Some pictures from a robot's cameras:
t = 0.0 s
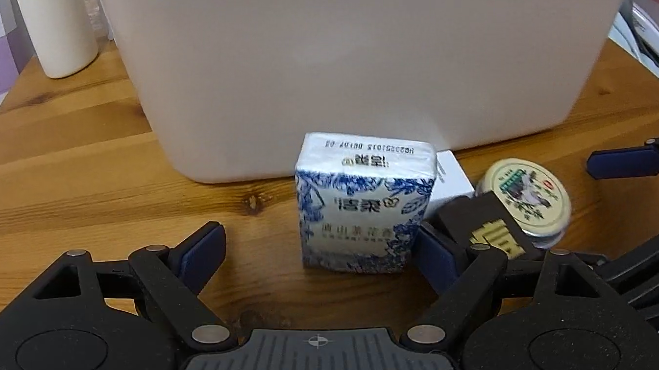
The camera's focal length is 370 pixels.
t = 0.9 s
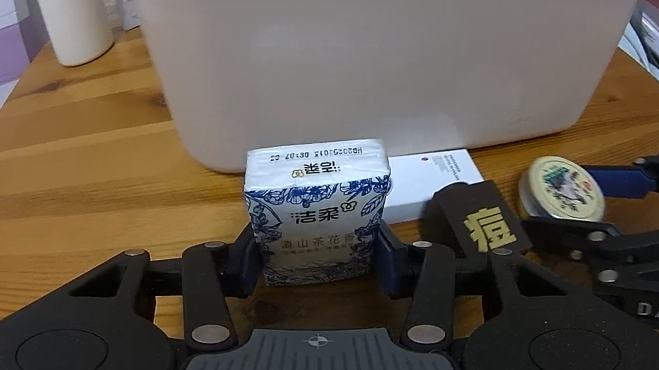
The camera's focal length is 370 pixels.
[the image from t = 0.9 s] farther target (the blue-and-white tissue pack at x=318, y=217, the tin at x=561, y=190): the tin
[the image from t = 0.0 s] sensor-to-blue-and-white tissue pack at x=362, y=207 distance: 0.119 m
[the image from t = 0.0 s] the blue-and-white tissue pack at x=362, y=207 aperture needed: 0.044 m
